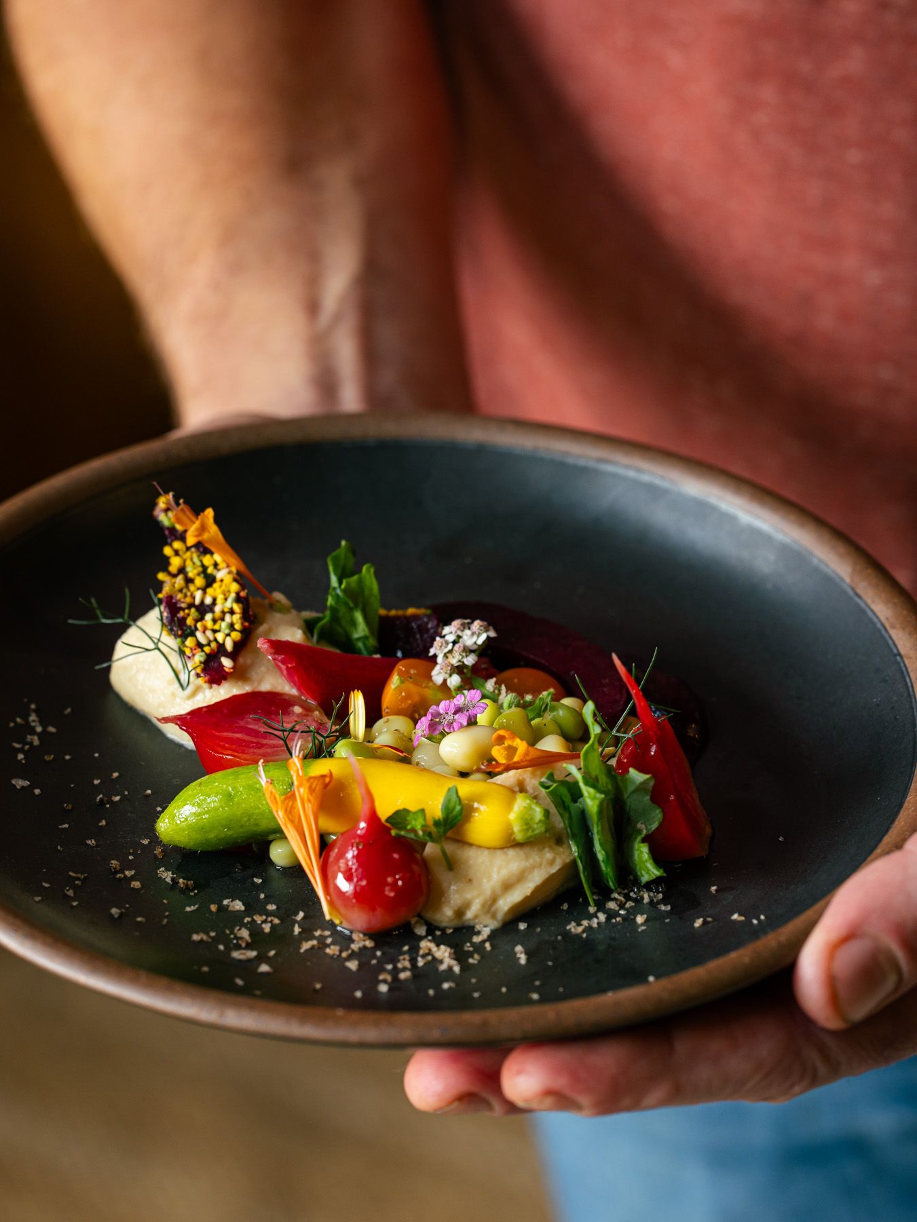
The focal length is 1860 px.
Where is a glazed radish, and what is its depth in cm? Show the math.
Pixel: (374, 872)
Edge pixels: (351, 759), (385, 929)
Size in the image = sqrt((385 - 351)^2 + (929 - 759)^2) = 173 px
Physical size: about 4.3 cm
Distance from the camera = focal length * physical size / size in the image = 1860 * 4.3 / 173 = 46.2 cm
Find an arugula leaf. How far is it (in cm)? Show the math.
Pixel: (606, 814)
Edge pixels: (584, 709), (615, 887)
Size in the image = sqrt((615 - 584)^2 + (887 - 709)^2) = 181 px
Physical size: about 4.6 cm
Distance from the camera = focal length * physical size / size in the image = 1860 * 4.6 / 181 = 47.3 cm
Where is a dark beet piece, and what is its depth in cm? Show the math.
Pixel: (582, 664)
Edge pixels: (440, 603), (704, 725)
Size in the image = sqrt((704 - 440)^2 + (725 - 603)^2) = 291 px
Physical size: about 8.5 cm
Distance from the camera = focal length * physical size / size in the image = 1860 * 8.5 / 291 = 54.3 cm
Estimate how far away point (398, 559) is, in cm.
59.8
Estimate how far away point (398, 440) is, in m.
0.616
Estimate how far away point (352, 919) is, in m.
0.463
